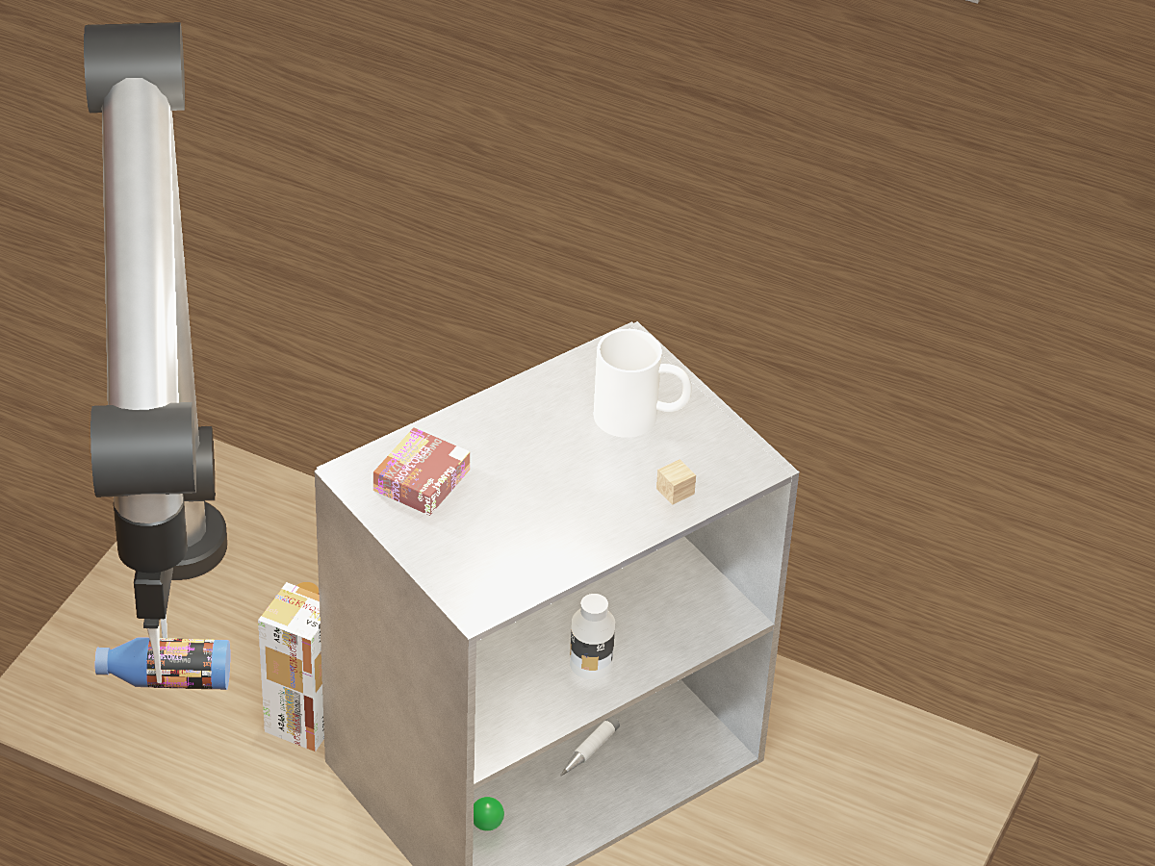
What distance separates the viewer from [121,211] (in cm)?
307.8

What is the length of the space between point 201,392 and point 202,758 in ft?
4.987

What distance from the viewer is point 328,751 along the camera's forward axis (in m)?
3.532

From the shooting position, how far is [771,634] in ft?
11.215

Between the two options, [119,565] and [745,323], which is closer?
[119,565]

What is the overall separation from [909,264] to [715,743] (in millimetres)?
1885

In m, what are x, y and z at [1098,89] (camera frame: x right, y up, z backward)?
(0.997, 0.658, -5.684)

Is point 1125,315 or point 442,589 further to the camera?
point 1125,315

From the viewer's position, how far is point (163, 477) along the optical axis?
2.989 meters

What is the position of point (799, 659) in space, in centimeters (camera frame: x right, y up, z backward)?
(34.4, -35.1, -460.5)

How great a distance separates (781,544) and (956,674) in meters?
1.352

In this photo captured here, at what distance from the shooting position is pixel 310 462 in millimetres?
4880

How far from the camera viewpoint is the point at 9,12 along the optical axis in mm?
5738

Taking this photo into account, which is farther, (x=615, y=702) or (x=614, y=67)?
(x=614, y=67)

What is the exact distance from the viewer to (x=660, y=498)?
10.513 ft

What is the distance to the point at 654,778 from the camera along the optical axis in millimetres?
3542

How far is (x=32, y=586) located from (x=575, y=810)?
4.759 ft
